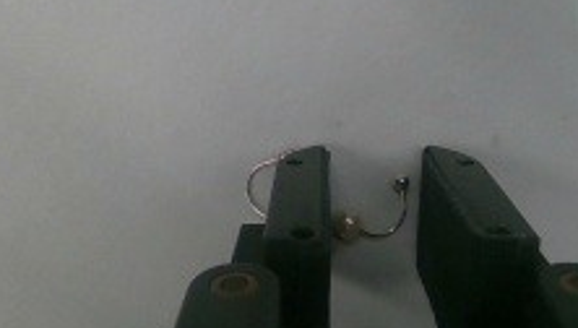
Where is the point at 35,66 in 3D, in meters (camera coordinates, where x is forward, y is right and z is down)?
(0.104, -0.046, -0.018)

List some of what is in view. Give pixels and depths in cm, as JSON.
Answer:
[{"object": "small bead", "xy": [352, 227], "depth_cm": 10.7}]

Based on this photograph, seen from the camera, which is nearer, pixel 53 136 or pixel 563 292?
pixel 563 292

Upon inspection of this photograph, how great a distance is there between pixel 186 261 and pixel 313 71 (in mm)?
43

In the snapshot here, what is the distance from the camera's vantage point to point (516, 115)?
0.103 metres

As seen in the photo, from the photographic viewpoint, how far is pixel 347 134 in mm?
105

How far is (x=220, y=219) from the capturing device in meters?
0.108

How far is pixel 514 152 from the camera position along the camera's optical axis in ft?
0.342

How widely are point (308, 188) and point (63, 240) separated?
0.183 feet

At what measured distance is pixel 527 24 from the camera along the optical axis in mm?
100

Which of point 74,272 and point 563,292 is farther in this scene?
point 74,272

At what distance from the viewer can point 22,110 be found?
0.105 metres

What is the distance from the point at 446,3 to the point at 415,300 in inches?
2.23

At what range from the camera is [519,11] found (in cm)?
10.0

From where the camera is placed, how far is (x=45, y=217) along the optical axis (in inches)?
4.27

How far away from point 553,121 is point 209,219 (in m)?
0.067

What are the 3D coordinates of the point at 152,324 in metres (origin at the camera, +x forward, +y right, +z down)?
(0.112, -0.026, 0.031)
